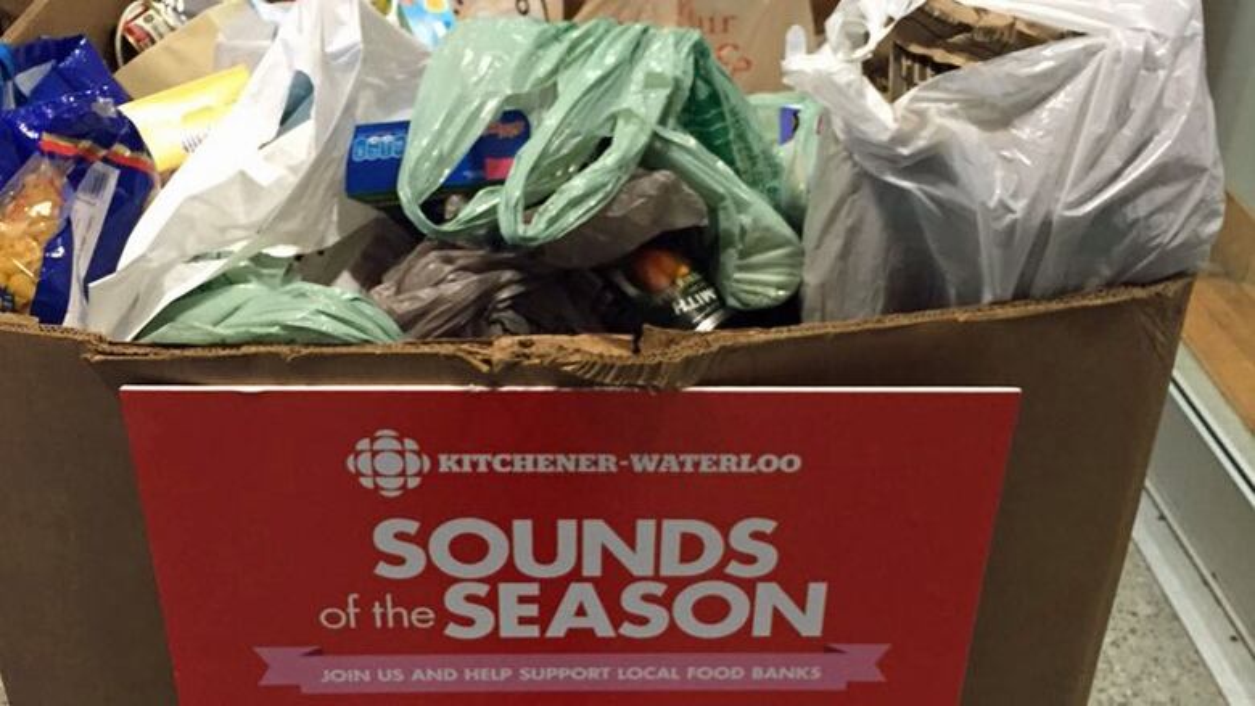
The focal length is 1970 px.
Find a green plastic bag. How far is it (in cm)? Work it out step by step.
Location: (596, 137)
Edge pixels: (419, 92), (779, 188)
Apparent size = √((779 − 419)² + (188 − 92)²) = 373 px
Real size ≈ 32.5 cm
Distance from the camera = focal length × real size ÷ apparent size = 1970 × 32.5 ÷ 373 = 171.6 cm
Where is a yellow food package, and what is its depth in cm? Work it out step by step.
Location: (185, 114)
Edge pixels: (145, 143), (248, 73)
Apparent size = √((248 − 145)² + (143 − 73)²) = 125 px
Real size ≈ 11.7 cm
Distance from the camera = focal length × real size ÷ apparent size = 1970 × 11.7 ÷ 125 = 184.4 cm
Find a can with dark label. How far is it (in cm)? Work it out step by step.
Location: (670, 290)
Edge pixels: (623, 264), (724, 322)
Apparent size = √((724 − 623)² + (322 − 264)²) = 116 px
Real size ≈ 10.2 cm
Distance from the camera = focal length × real size ÷ apparent size = 1970 × 10.2 ÷ 116 = 173.2 cm
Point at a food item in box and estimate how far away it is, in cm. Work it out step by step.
Location: (465, 176)
Edge pixels: (348, 169), (526, 142)
Apparent size = √((526 − 348)² + (169 − 142)²) = 180 px
Real size ≈ 15.7 cm
Distance from the camera = focal length × real size ÷ apparent size = 1970 × 15.7 ÷ 180 = 171.8 cm
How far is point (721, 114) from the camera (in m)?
1.772
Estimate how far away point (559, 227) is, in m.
1.636
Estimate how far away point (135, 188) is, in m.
1.695
